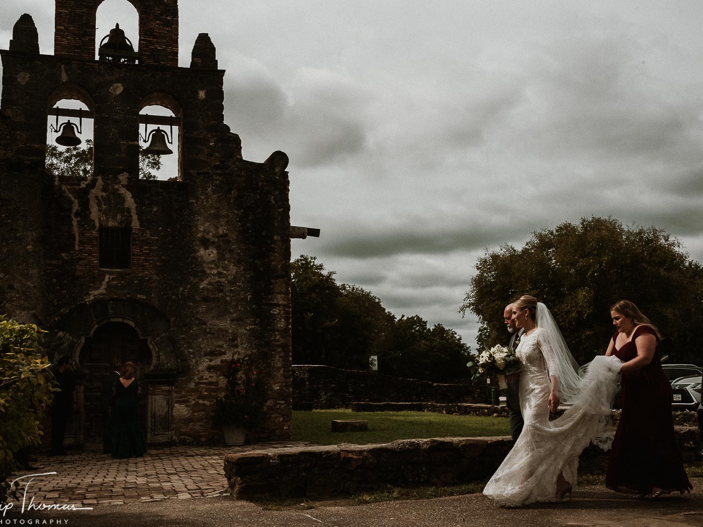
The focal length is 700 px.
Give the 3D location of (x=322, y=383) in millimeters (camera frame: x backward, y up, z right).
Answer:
(-28608, -4915, -1188)

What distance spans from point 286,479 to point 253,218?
925cm

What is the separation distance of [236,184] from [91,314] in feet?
14.0

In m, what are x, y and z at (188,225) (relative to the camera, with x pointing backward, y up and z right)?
(-15.64, 0.86, -3.65)

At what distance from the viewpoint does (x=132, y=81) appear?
15.8 m

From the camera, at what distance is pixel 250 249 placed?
52.4 feet

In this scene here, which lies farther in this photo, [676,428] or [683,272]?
[683,272]

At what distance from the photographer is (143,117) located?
1612 cm

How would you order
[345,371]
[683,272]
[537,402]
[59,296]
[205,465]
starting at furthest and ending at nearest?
[683,272]
[345,371]
[59,296]
[205,465]
[537,402]

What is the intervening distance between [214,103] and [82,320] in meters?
5.70

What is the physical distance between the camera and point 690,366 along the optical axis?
21653mm

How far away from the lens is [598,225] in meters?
37.8

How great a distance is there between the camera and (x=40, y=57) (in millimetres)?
15219

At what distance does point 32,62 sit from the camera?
49.9 feet

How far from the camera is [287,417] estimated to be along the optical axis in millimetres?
15787

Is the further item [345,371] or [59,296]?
[345,371]

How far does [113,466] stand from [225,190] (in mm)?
6666

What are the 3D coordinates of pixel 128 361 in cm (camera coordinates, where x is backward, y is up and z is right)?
(-1411, -199, -451)

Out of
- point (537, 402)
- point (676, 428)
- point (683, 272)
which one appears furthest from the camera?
point (683, 272)

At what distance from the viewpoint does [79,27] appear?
1563 cm

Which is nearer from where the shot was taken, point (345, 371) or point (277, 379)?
point (277, 379)

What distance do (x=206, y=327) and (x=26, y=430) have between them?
9164 mm

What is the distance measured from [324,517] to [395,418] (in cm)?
1491
